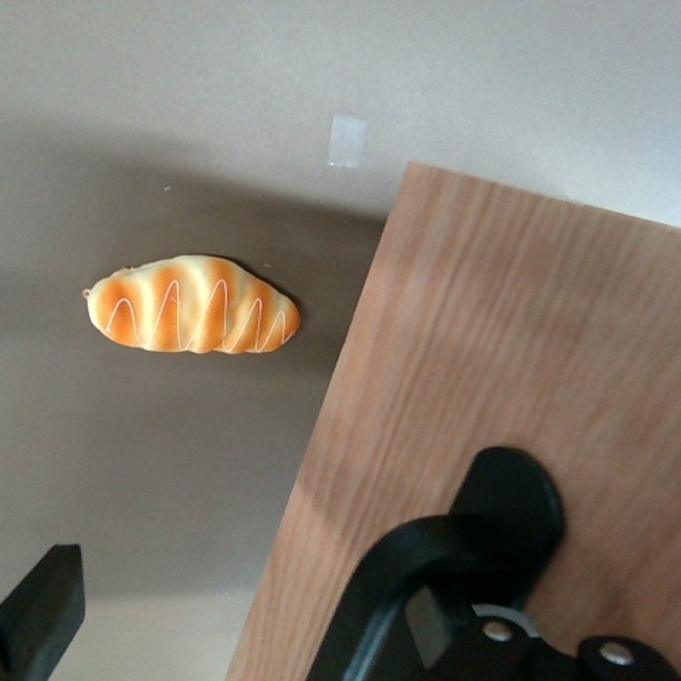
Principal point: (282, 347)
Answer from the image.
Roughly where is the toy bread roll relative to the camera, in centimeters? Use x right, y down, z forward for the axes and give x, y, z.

[-5.3, -2.6, 32.9]

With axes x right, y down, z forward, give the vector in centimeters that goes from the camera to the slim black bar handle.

[5.4, 3.8, 13.3]

